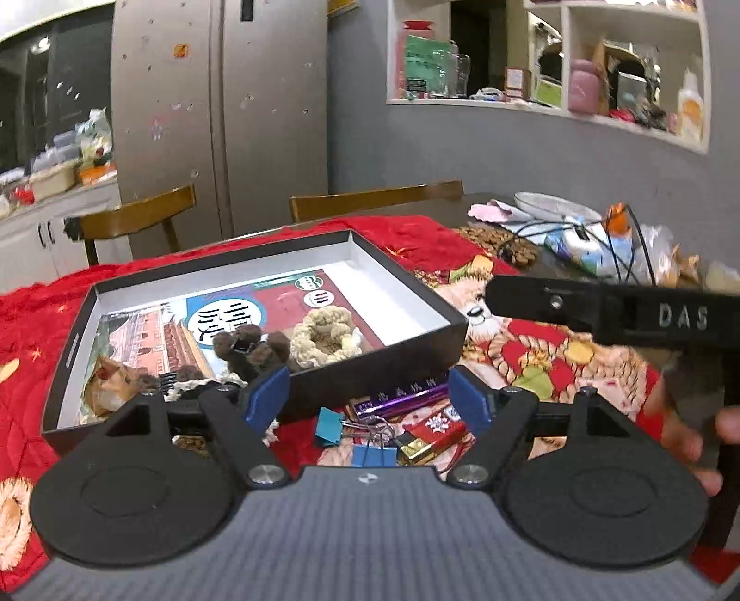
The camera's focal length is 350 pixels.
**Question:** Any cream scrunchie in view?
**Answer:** Yes.

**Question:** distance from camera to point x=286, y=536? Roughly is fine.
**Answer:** 44 mm.

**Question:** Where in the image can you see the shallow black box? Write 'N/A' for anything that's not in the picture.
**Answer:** x=379, y=356

